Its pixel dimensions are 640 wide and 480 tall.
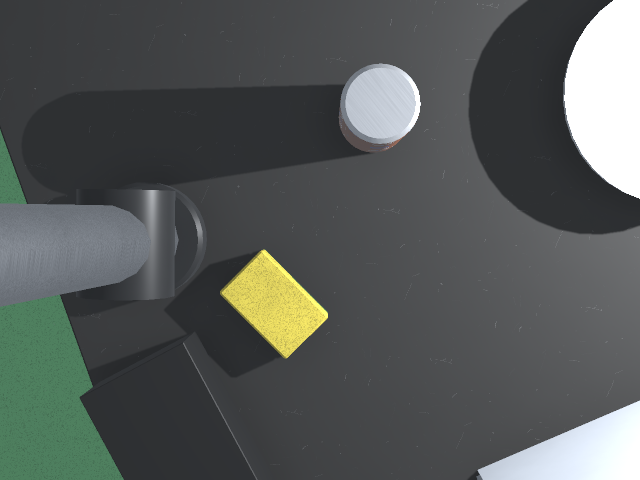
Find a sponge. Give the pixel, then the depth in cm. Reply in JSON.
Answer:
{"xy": [274, 303], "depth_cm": 84.2}

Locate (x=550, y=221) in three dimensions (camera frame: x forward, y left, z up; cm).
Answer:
(86.5, -22.1, 1.8)

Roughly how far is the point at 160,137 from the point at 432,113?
0.858ft

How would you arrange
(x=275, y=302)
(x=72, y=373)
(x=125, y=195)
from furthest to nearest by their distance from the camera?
1. (x=72, y=373)
2. (x=275, y=302)
3. (x=125, y=195)

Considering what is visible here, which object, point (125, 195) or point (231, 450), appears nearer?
point (125, 195)

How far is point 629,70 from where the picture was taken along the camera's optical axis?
85.6 cm

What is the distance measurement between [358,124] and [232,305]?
0.218m

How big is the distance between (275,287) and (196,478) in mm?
185

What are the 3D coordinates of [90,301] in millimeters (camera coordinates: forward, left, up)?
(872, 222, -59)

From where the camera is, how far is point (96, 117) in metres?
0.866

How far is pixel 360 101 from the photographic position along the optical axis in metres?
0.742

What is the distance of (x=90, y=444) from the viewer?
157.6 cm

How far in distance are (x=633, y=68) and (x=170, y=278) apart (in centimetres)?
47.6

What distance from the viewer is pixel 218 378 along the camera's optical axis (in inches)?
33.95

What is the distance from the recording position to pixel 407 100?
29.19 inches

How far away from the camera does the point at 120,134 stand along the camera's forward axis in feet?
2.842

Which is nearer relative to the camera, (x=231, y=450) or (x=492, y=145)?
(x=231, y=450)

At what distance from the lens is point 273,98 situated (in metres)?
0.864
